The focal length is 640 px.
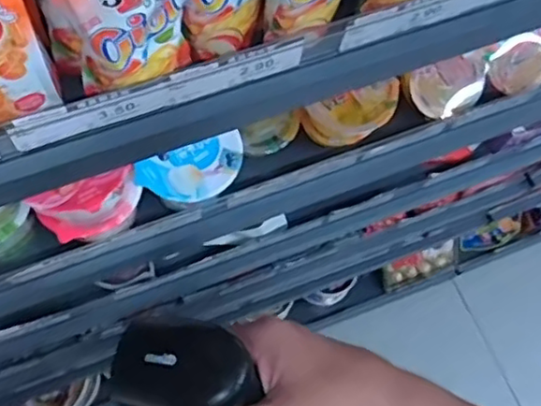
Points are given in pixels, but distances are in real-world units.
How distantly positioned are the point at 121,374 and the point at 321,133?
32.5 centimetres

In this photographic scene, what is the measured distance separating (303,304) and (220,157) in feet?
3.296

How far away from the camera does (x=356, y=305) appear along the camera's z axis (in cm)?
168.3

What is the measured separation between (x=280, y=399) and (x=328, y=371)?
0.036m

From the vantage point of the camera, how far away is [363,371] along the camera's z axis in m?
0.445

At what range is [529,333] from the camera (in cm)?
210.8

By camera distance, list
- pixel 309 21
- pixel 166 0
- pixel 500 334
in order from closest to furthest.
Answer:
pixel 166 0 < pixel 309 21 < pixel 500 334

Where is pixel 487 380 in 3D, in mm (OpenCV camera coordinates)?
(602, 486, 1911)

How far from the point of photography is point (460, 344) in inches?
73.70

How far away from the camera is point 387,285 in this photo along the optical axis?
1.646 metres

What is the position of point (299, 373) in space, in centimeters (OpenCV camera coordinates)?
(1.8, 10.9, 43.6)

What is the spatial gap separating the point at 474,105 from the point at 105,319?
65.0 cm

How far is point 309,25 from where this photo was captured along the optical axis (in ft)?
1.393

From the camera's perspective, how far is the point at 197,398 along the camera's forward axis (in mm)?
427

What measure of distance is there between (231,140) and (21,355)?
59.0cm

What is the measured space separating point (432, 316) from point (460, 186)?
0.814m

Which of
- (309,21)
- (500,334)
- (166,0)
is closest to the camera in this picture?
(166,0)

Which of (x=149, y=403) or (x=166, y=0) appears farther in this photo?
(x=149, y=403)

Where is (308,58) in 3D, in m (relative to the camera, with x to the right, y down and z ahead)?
(0.027, -0.105, 0.451)

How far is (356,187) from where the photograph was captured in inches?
34.09

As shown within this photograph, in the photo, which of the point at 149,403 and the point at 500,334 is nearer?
the point at 149,403

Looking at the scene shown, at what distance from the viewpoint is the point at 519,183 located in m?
1.246

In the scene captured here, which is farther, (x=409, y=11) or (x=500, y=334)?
(x=500, y=334)
